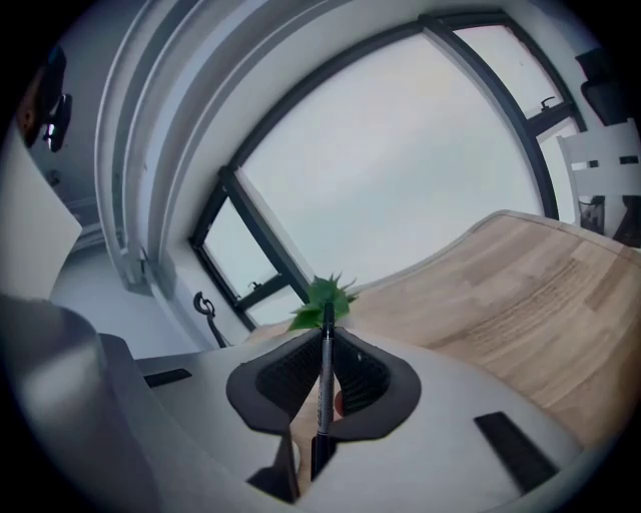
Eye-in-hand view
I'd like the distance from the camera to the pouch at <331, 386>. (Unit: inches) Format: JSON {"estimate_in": null}
Which one is closer up, point <265, 288> or point <377, 321>? Format: JSON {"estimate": "point <377, 321>"}
